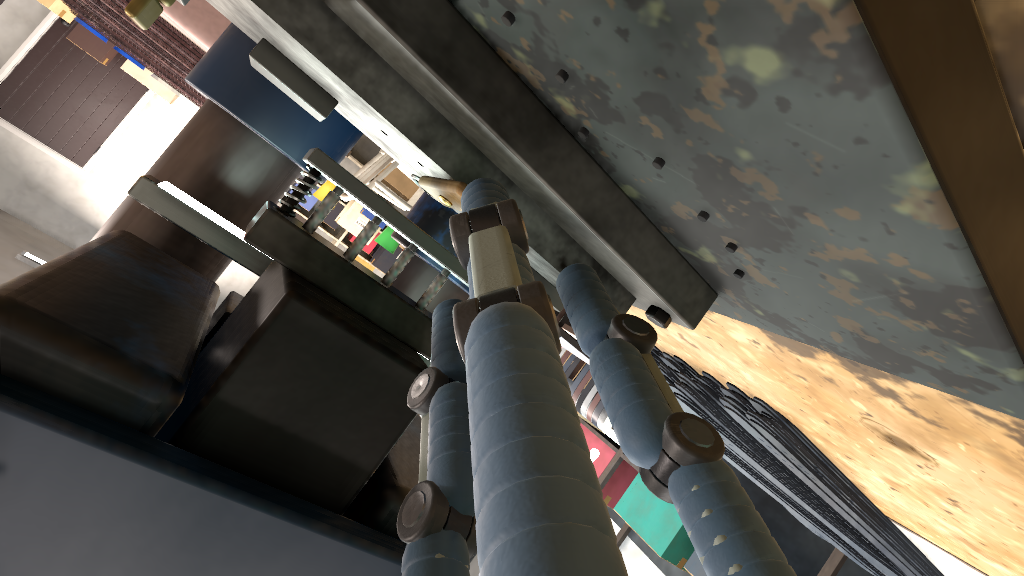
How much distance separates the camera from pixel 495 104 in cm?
22.4

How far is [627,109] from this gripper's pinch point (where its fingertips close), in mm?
81

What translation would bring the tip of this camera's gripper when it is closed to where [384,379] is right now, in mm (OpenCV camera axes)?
(-60, 44, 68)

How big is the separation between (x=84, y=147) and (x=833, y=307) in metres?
6.11

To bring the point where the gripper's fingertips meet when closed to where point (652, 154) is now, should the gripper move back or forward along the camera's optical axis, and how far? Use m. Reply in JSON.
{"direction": "forward", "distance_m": 0.034}

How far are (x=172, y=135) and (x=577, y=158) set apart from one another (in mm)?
5968

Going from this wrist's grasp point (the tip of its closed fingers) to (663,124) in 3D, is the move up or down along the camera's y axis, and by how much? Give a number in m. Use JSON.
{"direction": "up", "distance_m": 0.058}

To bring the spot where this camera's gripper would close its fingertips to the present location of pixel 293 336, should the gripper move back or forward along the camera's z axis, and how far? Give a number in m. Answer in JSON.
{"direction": "forward", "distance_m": 0.047}

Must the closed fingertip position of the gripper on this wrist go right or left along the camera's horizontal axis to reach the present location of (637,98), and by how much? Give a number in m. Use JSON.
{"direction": "right", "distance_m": 0.045}

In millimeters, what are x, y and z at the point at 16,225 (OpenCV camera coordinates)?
(-4331, -546, 4523)

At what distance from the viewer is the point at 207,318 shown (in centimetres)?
29.1

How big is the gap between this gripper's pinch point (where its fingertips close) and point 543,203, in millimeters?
107

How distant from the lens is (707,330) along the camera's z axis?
546mm

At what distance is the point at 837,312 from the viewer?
226 mm

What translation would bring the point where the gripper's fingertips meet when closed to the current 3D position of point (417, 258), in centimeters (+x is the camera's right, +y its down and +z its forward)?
(-8.7, -2.7, 30.7)

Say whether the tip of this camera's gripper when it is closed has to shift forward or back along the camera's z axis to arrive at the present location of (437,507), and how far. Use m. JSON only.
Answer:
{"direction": "back", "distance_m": 0.054}

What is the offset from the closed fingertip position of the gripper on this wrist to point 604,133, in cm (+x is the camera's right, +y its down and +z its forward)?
(4.0, -6.6, 4.5)

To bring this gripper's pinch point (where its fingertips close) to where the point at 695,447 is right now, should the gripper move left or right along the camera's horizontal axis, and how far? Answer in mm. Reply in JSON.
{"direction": "right", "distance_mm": 43}

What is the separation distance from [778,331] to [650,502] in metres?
2.95

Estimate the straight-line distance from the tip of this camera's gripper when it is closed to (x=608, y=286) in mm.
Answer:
151
